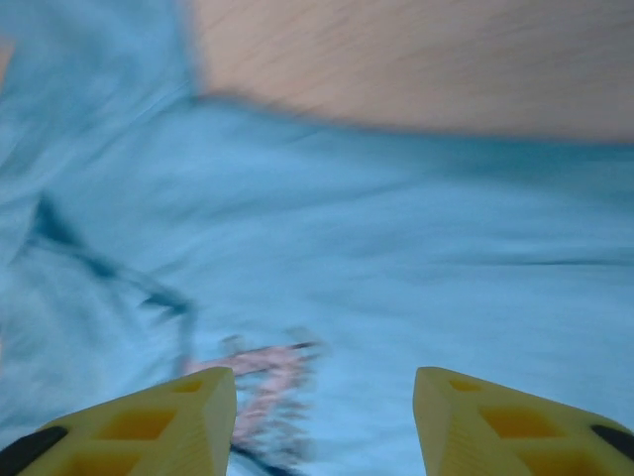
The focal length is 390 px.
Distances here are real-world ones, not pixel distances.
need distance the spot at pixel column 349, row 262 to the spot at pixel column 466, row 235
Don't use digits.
fifty-six millimetres

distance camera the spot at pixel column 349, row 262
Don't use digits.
one hundred ninety-two millimetres

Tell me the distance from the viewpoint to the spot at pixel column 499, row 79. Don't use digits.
one hundred fifty-seven millimetres

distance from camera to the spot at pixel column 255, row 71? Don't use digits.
one hundred ninety-eight millimetres

